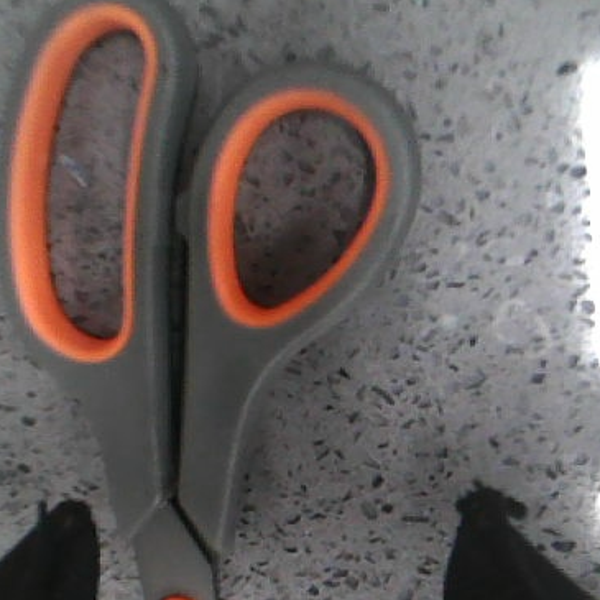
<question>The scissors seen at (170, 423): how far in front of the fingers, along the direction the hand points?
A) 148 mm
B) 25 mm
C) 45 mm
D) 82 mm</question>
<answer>C</answer>
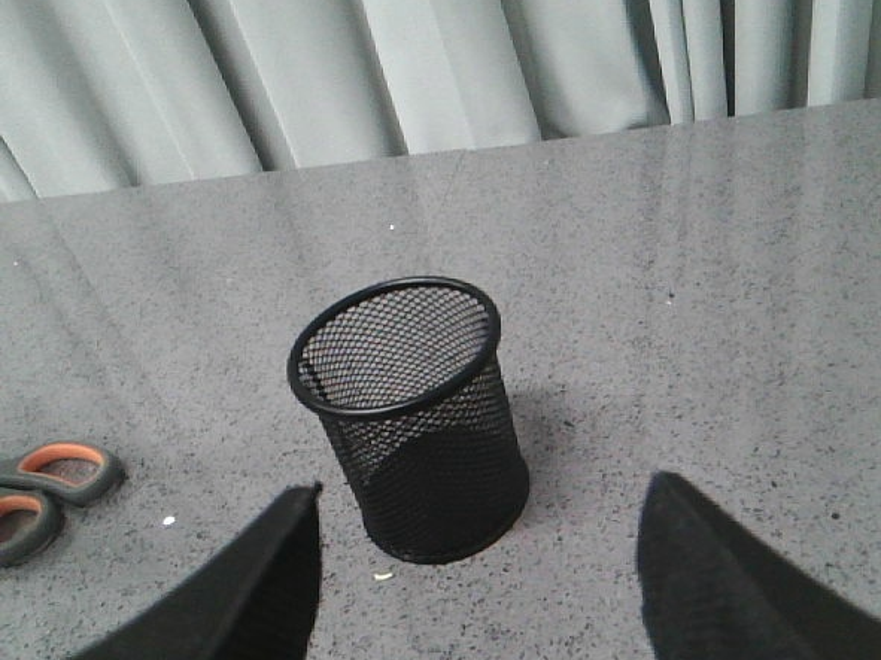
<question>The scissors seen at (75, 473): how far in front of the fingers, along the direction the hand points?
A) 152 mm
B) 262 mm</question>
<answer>B</answer>
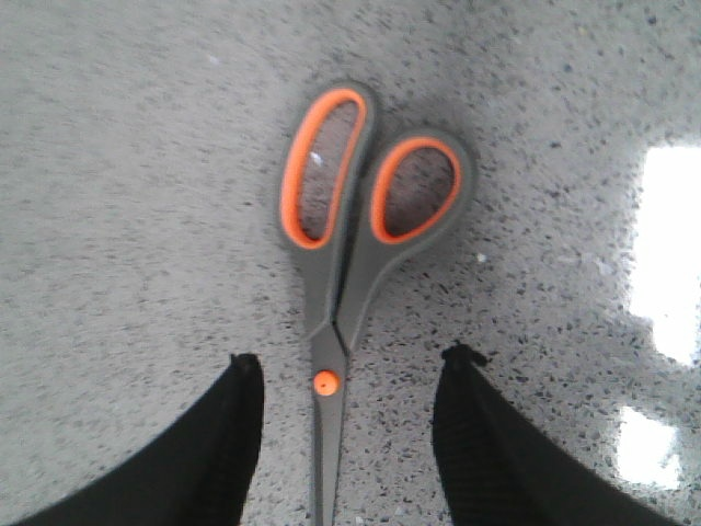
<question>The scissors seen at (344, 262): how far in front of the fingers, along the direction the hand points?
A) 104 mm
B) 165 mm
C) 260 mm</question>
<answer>A</answer>
